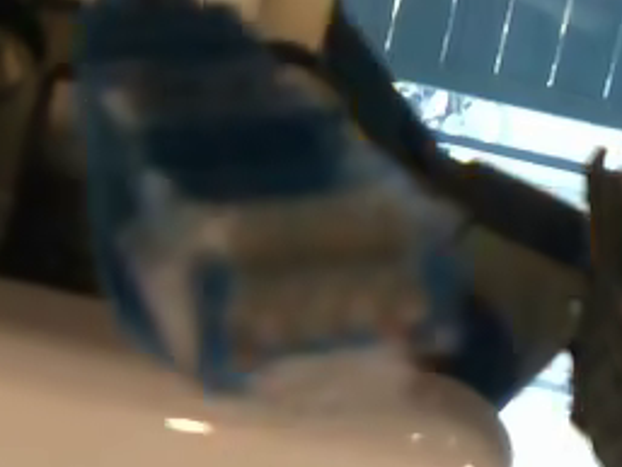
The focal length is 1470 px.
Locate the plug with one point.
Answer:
(265, 218)

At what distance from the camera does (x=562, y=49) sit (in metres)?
2.703

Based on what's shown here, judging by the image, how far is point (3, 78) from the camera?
0.130 m

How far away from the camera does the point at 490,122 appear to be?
108.99 inches

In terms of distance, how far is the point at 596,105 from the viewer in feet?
8.836

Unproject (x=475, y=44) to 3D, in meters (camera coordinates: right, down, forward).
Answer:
(0.305, -0.351, 2.762)

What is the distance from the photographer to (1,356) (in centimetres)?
12.3

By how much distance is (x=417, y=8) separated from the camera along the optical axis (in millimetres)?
2787

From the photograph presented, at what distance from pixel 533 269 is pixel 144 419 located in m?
0.038

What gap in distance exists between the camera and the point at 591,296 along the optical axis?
0.402 feet

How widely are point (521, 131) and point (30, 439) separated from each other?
2.670 metres

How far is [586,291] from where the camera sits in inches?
4.91

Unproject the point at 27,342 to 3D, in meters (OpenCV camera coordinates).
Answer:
(-0.024, 0.009, 0.123)
